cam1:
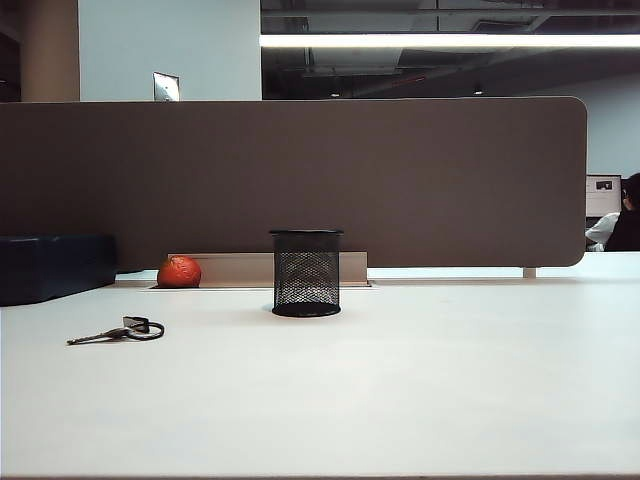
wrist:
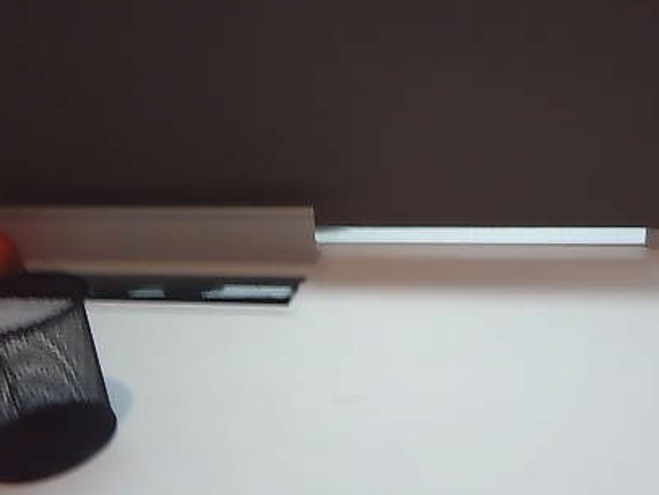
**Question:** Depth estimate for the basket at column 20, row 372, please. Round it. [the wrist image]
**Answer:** 17 inches

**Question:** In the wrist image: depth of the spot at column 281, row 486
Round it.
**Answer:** 17 inches

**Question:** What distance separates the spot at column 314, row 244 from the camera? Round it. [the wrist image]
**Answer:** 28 inches

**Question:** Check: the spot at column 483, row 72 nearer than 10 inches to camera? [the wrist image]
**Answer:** no

